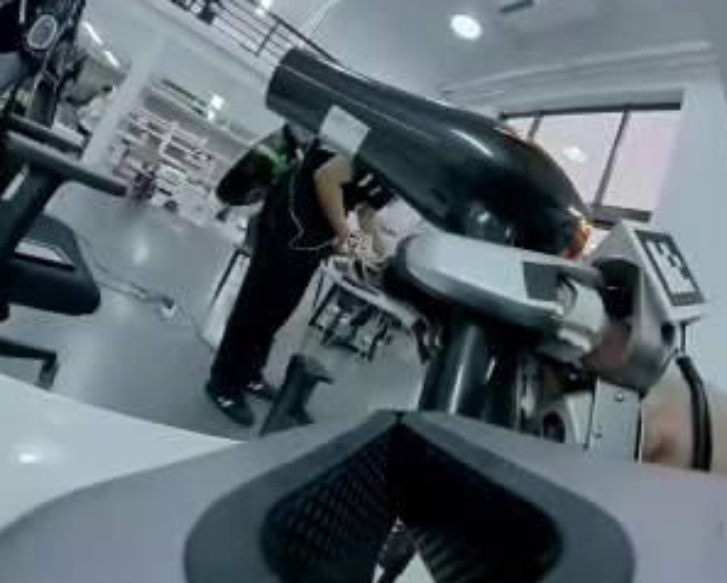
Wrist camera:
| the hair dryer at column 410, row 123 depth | 0.20 m. |
